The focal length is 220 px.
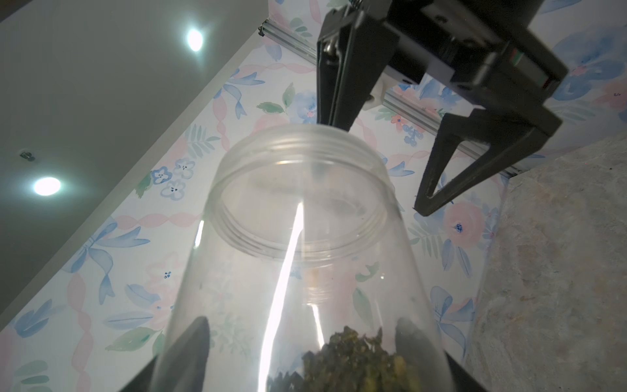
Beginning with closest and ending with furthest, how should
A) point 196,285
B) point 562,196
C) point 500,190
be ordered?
point 196,285, point 562,196, point 500,190

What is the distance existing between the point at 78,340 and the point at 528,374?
35.55 inches

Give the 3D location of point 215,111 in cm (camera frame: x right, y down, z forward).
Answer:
(-29.0, -25.7, 68.0)

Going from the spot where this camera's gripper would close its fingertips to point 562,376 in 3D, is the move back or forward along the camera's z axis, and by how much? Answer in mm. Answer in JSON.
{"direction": "forward", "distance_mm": 261}

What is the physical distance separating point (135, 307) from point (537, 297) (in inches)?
34.21

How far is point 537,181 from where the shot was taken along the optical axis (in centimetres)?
59.0

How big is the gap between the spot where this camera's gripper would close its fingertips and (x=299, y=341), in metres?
0.042

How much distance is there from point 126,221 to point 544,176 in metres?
1.094

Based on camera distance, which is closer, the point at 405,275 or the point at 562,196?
the point at 405,275

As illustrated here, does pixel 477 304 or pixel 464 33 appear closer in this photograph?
pixel 464 33

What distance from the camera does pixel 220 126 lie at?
0.667 meters

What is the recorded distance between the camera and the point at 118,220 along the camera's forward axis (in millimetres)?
558

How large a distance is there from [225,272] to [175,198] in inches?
24.65

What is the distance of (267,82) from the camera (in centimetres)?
72.7

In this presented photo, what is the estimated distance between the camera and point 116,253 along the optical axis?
53.6cm

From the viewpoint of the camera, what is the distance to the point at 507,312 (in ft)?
1.590

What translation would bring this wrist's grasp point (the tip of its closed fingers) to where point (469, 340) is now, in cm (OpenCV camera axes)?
(39.3, 27.0, 43.8)

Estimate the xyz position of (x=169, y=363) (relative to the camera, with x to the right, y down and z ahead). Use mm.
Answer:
(-41, 44, 64)

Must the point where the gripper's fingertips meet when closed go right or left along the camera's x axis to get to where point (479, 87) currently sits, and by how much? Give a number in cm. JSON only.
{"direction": "right", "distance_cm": 8.6}

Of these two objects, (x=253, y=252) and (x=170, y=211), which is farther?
(x=170, y=211)

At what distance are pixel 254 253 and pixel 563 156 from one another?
833mm

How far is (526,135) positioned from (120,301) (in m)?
0.724

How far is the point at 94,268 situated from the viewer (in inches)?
20.46

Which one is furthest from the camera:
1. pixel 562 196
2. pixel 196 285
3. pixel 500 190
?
pixel 500 190

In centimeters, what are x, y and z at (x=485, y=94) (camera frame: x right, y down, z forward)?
(9.1, -5.1, 11.4)

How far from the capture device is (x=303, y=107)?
0.715m

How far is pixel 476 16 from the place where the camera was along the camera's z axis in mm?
93
